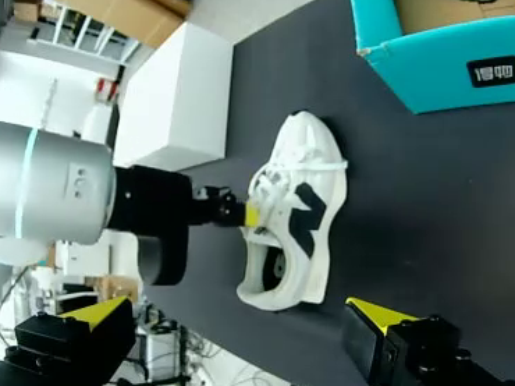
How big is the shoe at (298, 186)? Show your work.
Real size: about 27.1 cm
Edge pixels: (272, 310), (313, 116)
Size in the image = sqrt((313 - 272)^2 + (310 - 116)^2) = 198 px
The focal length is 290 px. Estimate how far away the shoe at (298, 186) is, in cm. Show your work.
Depth = focal length * real size / size in the image = 290 * 27.1 / 198 = 39.7 cm
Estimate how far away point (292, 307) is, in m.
0.441
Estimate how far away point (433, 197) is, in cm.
29.9
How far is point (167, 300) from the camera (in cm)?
75.8
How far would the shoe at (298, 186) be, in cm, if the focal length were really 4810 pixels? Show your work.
Depth = focal length * real size / size in the image = 4810 * 27.1 / 198 = 658.3 cm
